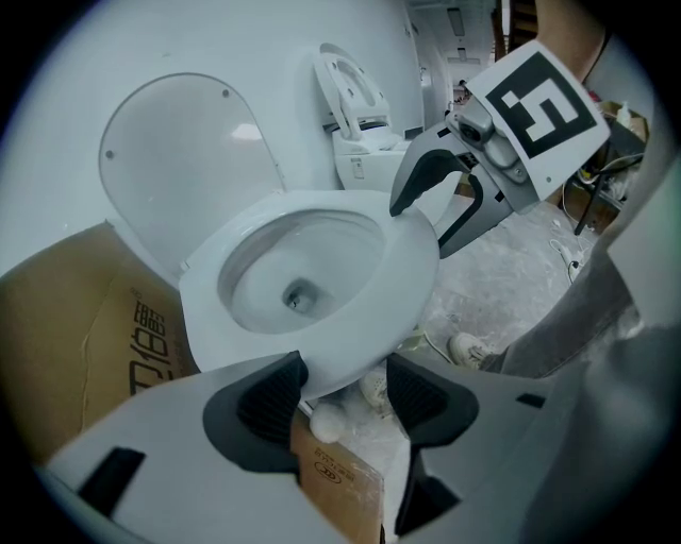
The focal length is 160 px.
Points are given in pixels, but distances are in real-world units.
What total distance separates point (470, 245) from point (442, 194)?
0.936 feet

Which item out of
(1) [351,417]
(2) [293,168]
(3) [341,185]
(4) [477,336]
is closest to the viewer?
(1) [351,417]

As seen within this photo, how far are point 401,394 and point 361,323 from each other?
1.97 inches

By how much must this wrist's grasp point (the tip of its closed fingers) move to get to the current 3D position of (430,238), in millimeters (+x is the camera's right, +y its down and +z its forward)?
(82, -90, 43)

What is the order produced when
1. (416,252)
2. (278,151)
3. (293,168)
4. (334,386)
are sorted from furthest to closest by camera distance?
(293,168)
(278,151)
(416,252)
(334,386)

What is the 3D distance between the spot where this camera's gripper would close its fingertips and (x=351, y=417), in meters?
0.407

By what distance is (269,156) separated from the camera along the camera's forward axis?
0.332 meters

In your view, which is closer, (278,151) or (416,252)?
(416,252)

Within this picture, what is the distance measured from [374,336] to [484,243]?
905 mm

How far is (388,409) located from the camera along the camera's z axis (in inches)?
12.78

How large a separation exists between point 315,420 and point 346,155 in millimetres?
990

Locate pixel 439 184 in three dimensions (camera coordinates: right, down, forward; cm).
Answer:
(42.4, -39.4, 59.4)

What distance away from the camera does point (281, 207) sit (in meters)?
0.326

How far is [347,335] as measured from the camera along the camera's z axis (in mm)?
102

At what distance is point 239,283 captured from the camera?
328mm

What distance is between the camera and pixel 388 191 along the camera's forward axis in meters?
0.684

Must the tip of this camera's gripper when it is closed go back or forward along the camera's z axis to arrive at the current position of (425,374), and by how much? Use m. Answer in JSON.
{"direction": "back", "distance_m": 0.053}

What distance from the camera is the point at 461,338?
0.422 m

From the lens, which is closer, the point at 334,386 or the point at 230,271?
the point at 334,386

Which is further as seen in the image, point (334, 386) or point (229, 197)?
point (229, 197)

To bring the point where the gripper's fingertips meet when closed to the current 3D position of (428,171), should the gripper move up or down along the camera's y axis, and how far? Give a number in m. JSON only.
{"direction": "up", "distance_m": 0.163}

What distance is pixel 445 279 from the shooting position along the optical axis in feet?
1.945

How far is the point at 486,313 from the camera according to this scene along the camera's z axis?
18.72 inches

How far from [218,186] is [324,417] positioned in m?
0.591

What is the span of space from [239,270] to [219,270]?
86mm

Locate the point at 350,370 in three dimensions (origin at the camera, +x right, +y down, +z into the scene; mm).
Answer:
(4, 59, 89)

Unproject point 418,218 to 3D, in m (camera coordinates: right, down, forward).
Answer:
(0.089, -0.065, 0.175)
